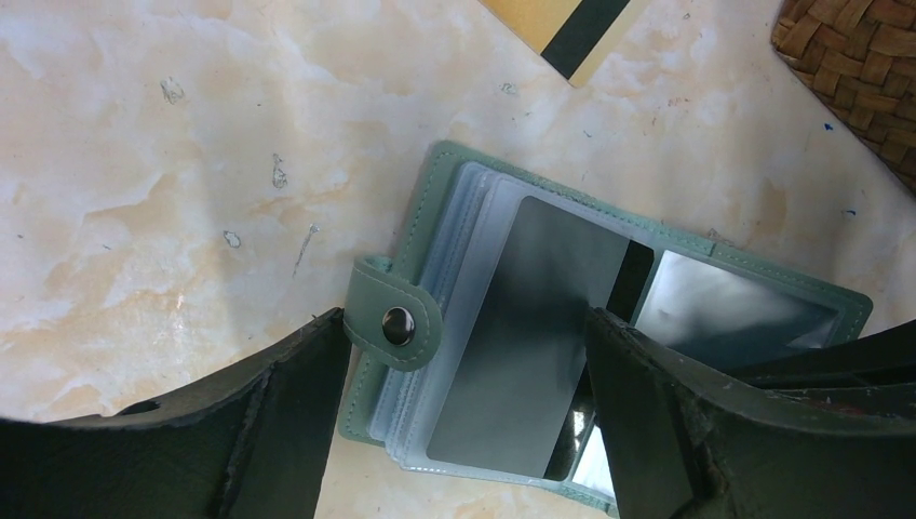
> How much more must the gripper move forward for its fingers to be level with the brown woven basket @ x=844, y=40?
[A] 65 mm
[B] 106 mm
[A]
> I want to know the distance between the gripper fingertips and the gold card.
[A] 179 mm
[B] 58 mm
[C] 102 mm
[C]
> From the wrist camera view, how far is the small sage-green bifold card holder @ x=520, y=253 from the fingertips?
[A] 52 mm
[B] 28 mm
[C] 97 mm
[B]
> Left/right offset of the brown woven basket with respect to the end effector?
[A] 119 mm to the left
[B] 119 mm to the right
[B]
